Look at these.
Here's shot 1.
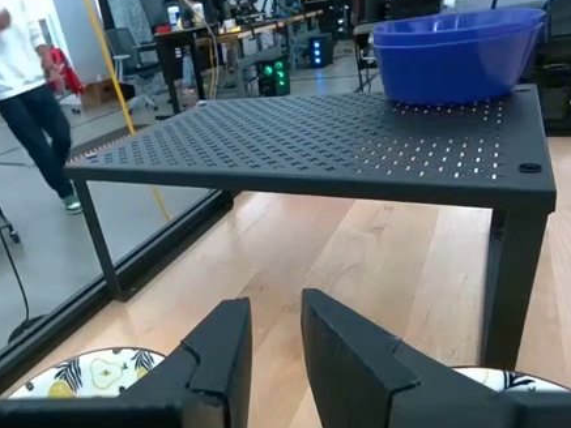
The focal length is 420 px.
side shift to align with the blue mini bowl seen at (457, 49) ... 0.130 m right
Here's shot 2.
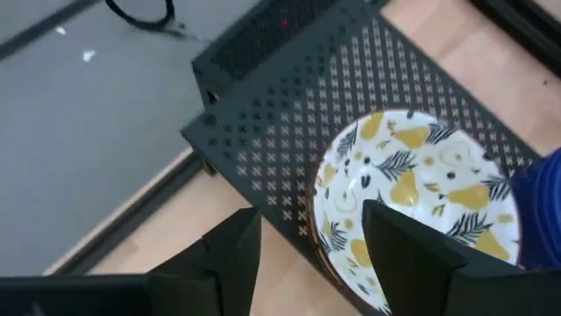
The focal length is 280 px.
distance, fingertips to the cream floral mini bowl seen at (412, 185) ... 0.145 m
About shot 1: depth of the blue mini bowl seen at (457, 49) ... 0.261 m
